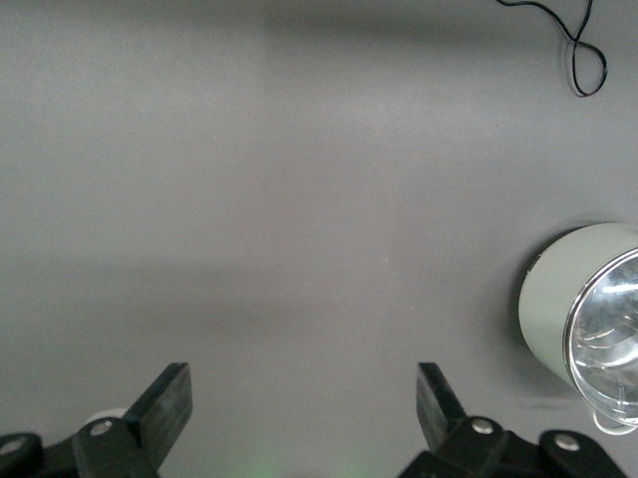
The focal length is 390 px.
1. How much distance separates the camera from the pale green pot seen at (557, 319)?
Roughly 50.0 cm
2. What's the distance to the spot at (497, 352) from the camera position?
Roughly 61.9 cm
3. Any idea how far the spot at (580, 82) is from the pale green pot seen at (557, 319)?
Roughly 33.5 cm
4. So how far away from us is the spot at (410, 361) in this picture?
Roughly 62.0 cm
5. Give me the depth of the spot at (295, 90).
Roughly 53.6 cm
